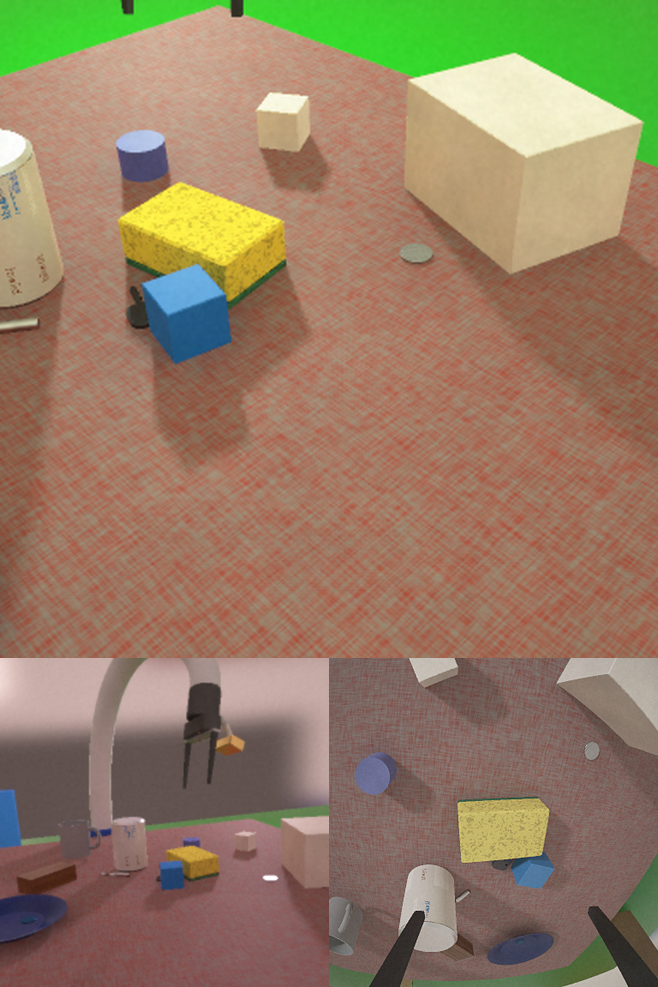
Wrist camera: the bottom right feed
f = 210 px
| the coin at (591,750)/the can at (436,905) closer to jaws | the can |
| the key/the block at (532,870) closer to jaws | the block |
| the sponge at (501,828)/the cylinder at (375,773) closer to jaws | the sponge |
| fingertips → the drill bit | 23.9 centimeters |
